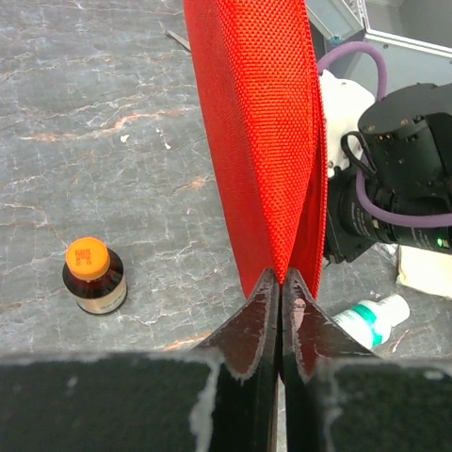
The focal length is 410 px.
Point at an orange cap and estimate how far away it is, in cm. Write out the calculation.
Position in the image: (88, 259)
Endpoints: (66, 258), (109, 258)
Size in the image = 109 - 66 = 43 px
True size ≈ 2.9 cm
Distance from the camera = focal length * true size / size in the image = 410 * 2.9 / 43 = 27.7 cm
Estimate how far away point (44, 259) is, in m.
0.377
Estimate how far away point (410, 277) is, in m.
0.467
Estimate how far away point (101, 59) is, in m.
0.490
